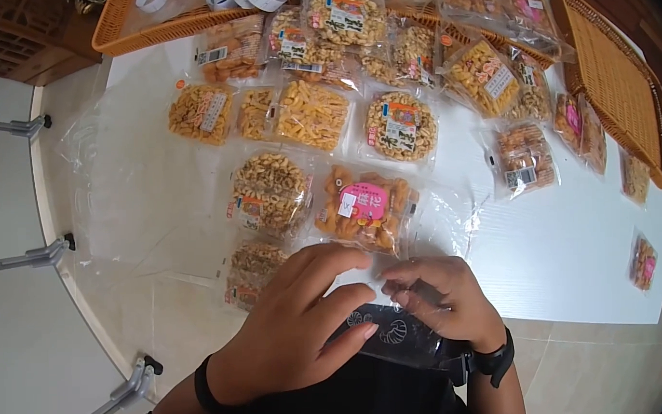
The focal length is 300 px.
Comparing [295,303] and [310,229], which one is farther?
[310,229]

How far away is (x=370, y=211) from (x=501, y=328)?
0.198 metres

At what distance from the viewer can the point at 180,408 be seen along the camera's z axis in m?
0.255

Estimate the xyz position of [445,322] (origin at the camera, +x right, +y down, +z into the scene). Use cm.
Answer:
(11.8, 10.7, 26.4)

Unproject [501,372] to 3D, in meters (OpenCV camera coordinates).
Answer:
(0.205, 0.169, 0.256)

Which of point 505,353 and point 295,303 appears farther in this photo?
point 505,353

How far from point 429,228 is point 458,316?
106 millimetres

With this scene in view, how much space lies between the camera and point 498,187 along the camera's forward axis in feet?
1.057

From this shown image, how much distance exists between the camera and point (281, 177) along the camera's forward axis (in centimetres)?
29.7

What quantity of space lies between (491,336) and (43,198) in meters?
2.092

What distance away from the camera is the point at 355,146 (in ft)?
1.097

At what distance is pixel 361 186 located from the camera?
0.284m

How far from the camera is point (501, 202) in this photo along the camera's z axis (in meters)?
0.317

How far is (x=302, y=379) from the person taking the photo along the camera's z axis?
0.199m

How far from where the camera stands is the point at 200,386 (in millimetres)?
221

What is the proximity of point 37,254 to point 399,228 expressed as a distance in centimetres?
183.6

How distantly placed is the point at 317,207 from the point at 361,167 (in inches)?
2.60

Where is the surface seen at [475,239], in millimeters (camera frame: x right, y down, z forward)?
(173, 31, 320)

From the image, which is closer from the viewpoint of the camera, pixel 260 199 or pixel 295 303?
pixel 295 303

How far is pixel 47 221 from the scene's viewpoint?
3.728 ft

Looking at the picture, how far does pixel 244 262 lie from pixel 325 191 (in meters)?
0.111
